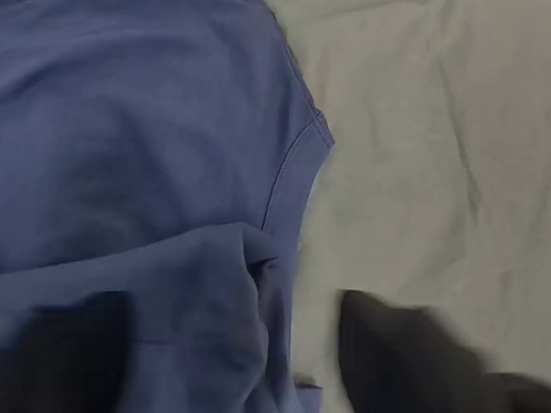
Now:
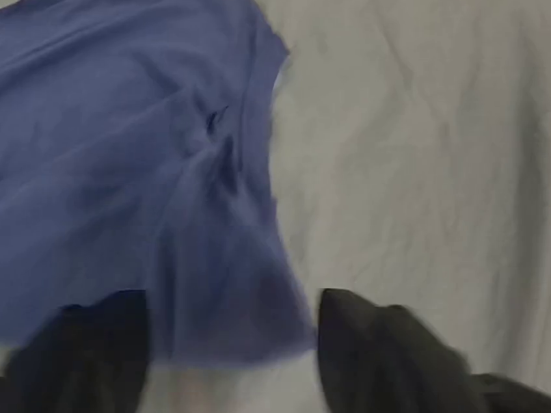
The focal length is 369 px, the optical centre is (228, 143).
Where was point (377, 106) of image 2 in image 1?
[438, 244]
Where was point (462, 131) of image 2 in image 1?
[525, 284]
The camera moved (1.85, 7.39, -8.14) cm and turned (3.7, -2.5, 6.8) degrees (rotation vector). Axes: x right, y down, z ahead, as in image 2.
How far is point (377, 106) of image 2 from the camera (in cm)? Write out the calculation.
Match in image 1: (438, 244)
Lens distortion: too large to triangulate
Estimated depth ≈ 23.8 cm
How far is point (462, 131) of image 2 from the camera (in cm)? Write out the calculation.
Match in image 1: (525, 284)
Lens distortion: too large to triangulate
Estimated depth ≈ 21.8 cm
